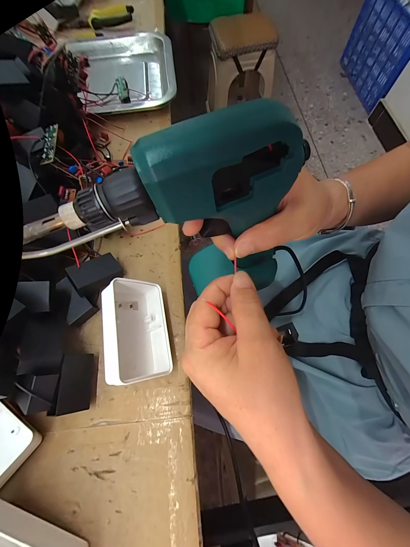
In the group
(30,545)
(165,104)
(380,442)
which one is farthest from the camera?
(165,104)

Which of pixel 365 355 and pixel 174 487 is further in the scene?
pixel 365 355

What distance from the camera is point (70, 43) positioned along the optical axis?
40.4cm

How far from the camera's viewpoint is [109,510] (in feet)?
0.594

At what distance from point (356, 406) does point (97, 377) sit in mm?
316

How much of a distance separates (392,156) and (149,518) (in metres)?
0.433

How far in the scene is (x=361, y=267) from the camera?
31.1 centimetres

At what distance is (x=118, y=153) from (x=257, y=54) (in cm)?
112.6

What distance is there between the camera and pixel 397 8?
1.258 metres

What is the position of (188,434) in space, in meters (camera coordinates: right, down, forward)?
(-0.015, 0.145, 0.199)

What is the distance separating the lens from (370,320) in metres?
0.192

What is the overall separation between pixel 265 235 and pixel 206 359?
95mm

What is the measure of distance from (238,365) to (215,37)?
1379mm

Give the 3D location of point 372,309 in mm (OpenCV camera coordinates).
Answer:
(145, 31, 192)

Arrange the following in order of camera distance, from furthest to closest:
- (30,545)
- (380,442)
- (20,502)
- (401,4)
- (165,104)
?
(401,4), (165,104), (380,442), (20,502), (30,545)

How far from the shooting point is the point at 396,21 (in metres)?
1.244

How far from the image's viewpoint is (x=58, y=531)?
0.552 feet

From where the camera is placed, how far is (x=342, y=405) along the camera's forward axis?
30.0 centimetres

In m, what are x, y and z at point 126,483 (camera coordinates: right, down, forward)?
(-0.067, 0.178, 0.187)

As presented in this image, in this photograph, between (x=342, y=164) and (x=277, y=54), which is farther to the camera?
(x=277, y=54)

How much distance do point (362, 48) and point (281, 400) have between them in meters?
2.313

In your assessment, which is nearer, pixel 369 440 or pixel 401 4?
pixel 369 440

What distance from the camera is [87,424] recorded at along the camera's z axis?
0.670 feet
